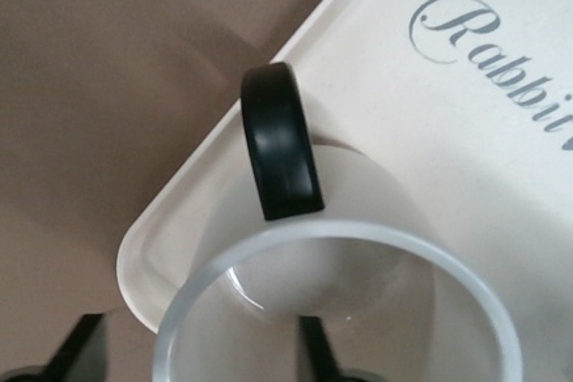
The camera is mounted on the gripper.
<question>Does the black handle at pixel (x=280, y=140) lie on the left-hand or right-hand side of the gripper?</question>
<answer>right</answer>
